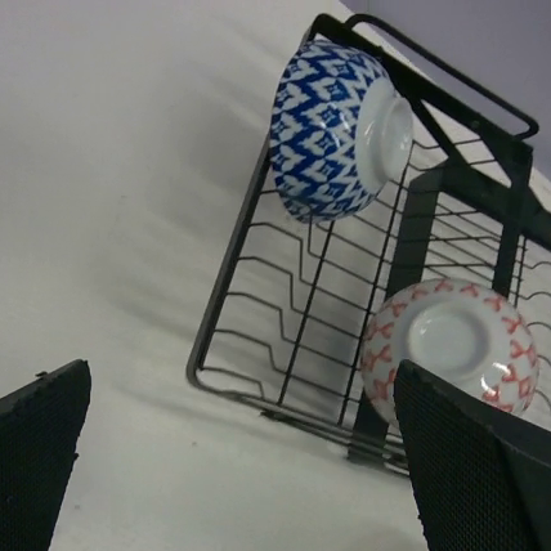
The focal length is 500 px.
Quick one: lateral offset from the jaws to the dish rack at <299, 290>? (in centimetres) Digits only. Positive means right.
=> 4.2
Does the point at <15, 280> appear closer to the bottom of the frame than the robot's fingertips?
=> no
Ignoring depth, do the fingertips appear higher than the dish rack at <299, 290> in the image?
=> no
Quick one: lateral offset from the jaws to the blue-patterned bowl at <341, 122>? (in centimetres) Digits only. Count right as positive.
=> 5.4
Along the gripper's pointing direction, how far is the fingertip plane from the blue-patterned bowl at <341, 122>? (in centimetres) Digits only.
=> 18.7
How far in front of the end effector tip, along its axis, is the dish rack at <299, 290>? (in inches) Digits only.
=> 9.0
